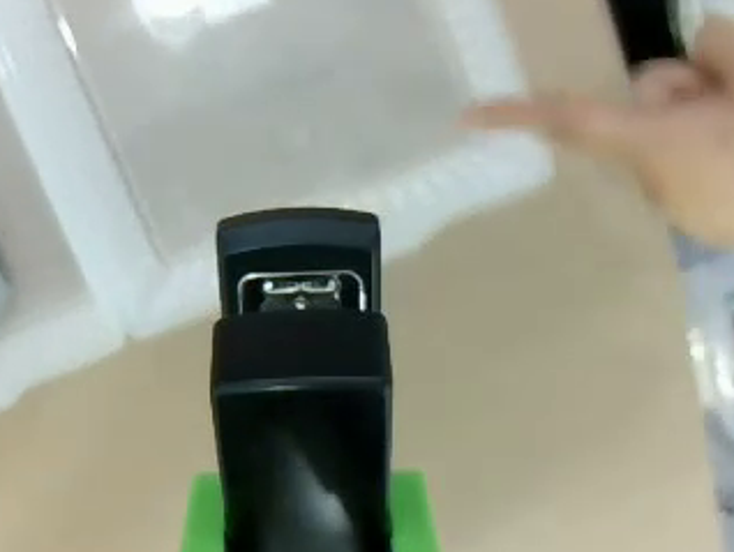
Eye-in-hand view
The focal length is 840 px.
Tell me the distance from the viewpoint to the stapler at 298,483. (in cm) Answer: 12.1 centimeters
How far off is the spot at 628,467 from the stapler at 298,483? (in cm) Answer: 43.6 centimeters
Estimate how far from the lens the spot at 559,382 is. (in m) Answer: 0.487 meters
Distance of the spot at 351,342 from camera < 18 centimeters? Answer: Yes
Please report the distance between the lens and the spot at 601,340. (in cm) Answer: 48.2 centimeters
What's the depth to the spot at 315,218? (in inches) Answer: 5.8 inches
